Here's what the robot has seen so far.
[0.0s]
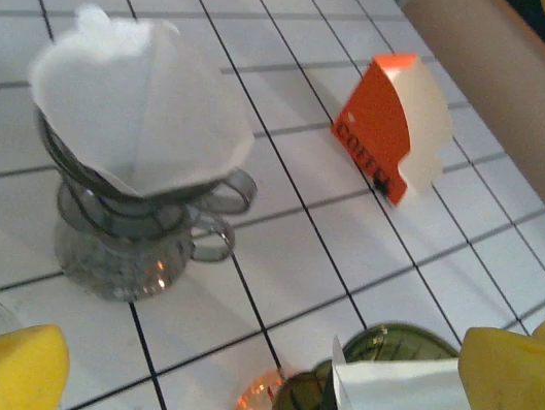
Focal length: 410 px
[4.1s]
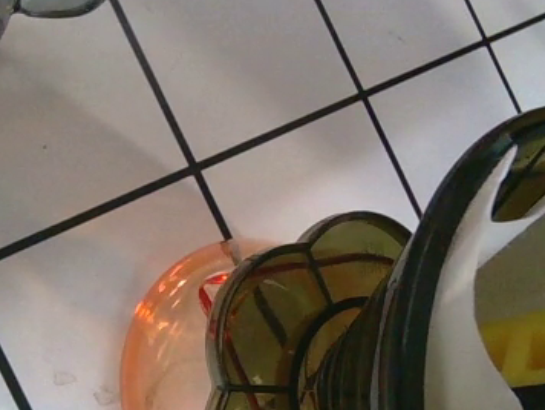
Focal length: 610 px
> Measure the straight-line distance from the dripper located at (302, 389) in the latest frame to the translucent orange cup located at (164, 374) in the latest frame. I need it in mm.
87 millimeters.
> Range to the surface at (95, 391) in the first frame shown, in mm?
290 millimeters.
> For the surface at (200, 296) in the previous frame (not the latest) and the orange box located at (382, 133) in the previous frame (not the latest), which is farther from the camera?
The orange box located at (382, 133) in the previous frame (not the latest).
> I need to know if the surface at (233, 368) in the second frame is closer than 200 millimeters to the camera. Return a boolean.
True
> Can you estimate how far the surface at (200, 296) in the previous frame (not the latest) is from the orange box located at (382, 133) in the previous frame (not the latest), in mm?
255 millimeters.
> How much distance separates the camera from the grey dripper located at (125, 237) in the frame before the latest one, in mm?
254 millimeters.
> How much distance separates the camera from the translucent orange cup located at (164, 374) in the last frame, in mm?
226 millimeters.
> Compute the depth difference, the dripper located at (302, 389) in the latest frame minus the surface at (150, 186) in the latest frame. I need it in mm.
-86 millimeters.
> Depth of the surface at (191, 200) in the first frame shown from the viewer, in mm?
203 millimeters.
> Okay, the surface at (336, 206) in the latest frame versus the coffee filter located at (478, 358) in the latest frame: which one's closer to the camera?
The coffee filter located at (478, 358) in the latest frame.
